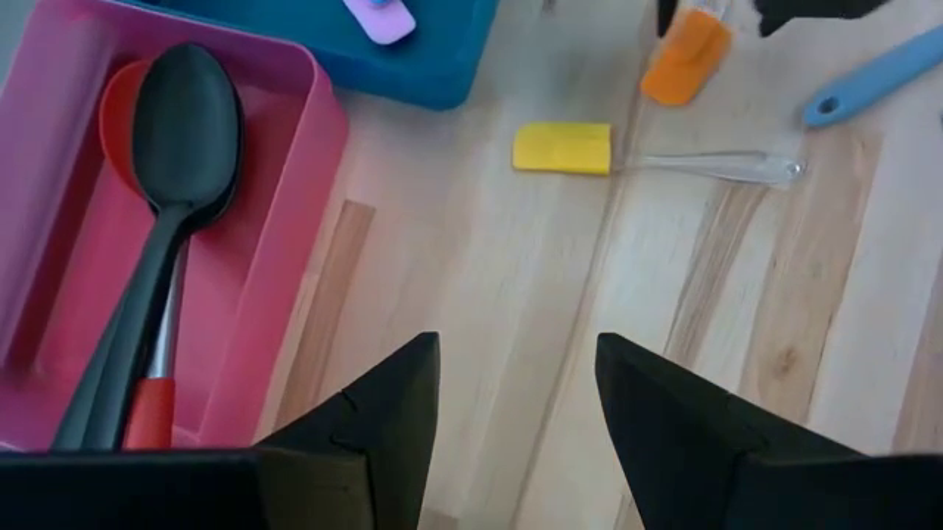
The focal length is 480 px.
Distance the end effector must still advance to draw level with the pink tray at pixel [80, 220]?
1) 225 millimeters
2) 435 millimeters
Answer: 1) 225 millimeters
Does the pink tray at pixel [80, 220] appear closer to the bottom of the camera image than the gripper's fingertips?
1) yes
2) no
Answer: 2) no
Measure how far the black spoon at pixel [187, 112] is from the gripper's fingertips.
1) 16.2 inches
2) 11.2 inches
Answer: 2) 11.2 inches
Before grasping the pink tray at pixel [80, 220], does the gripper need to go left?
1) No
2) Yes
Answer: 2) Yes
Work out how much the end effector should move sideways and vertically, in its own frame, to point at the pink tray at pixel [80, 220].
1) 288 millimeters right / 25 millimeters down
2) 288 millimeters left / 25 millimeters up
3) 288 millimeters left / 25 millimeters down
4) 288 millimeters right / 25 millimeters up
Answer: 3) 288 millimeters left / 25 millimeters down
